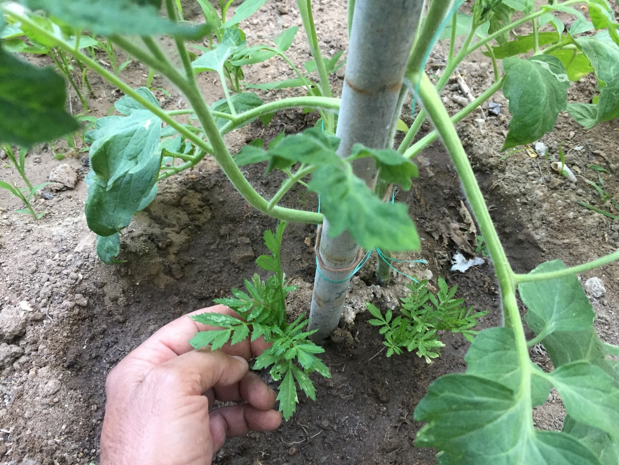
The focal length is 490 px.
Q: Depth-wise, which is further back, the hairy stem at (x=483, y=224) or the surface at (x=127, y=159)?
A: the surface at (x=127, y=159)
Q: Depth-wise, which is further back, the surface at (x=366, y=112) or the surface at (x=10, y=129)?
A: the surface at (x=366, y=112)
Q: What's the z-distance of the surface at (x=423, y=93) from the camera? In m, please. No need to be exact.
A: 0.38 metres
